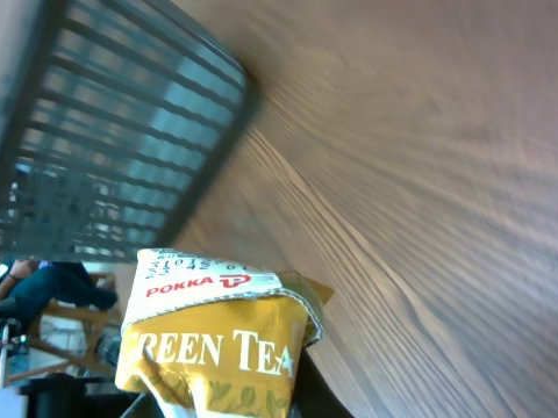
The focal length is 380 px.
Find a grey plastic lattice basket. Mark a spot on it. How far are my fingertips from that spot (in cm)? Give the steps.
Where the fingertips would meet: pixel (234, 345), depth ≈ 9.5 cm
Grey plastic lattice basket: pixel (130, 106), depth ≈ 41.0 cm
Forward = object depth - fingertip depth = 41.0 - 9.5 = 31.5 cm
Right of the fingertips ≈ -11.3 cm
Down from the fingertips ≈ -14.5 cm
Straight-line distance = sqrt(forward^2 + right^2 + down^2) = sqrt(31.5^2 + (-11.3)^2 + (-14.5)^2) = 36.5 cm
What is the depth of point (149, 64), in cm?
38.8
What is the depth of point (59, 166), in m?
0.424
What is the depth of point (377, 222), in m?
0.317
